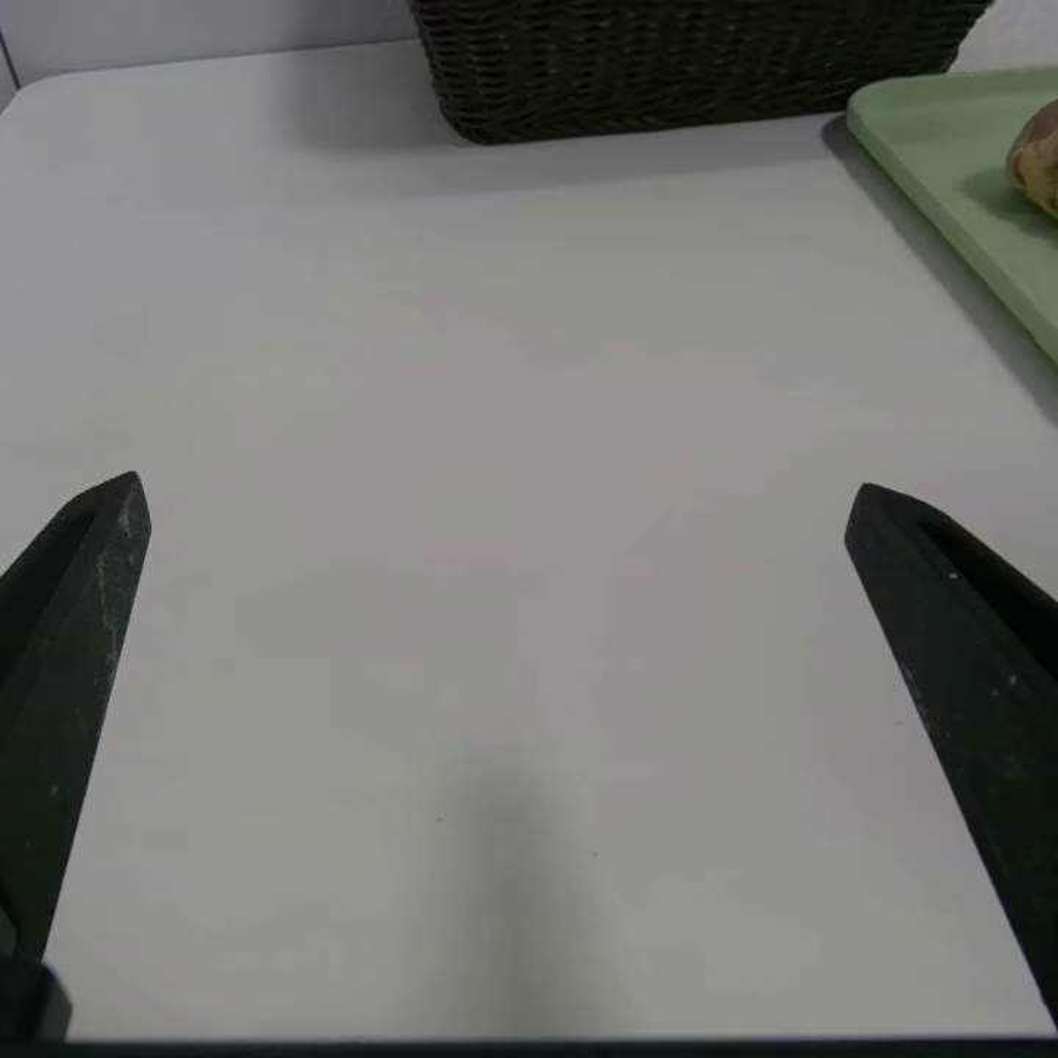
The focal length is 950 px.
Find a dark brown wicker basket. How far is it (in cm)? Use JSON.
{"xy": [557, 68], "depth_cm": 41.3}
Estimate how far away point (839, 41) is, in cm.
41.5
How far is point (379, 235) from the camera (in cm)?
39.1
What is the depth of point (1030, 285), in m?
0.32
